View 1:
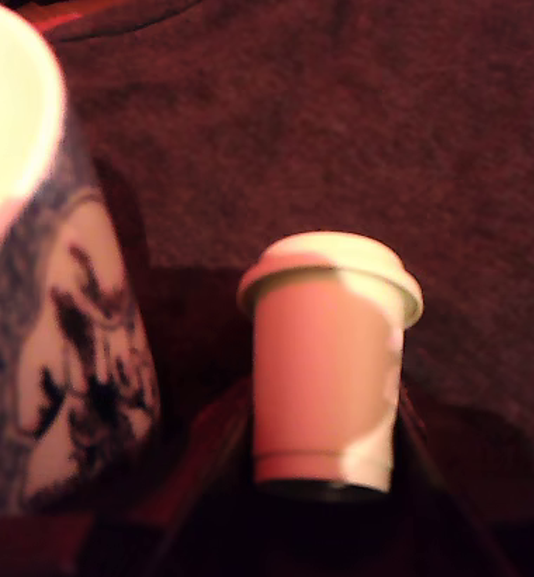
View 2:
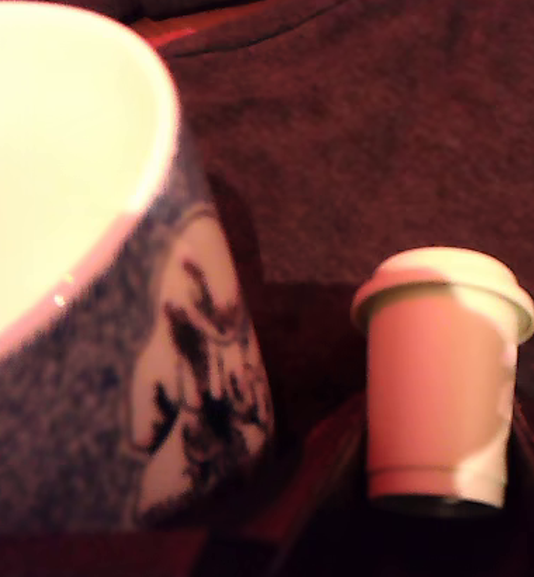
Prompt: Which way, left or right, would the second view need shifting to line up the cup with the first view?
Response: left

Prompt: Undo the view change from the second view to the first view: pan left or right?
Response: left

